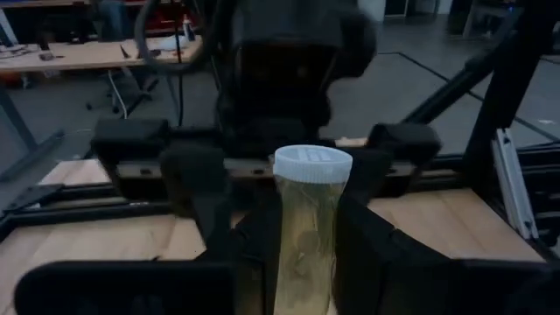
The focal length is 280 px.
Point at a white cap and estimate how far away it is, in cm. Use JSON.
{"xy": [312, 164], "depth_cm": 9.6}
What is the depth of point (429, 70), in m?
3.676
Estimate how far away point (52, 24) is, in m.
2.489
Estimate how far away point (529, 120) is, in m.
2.515
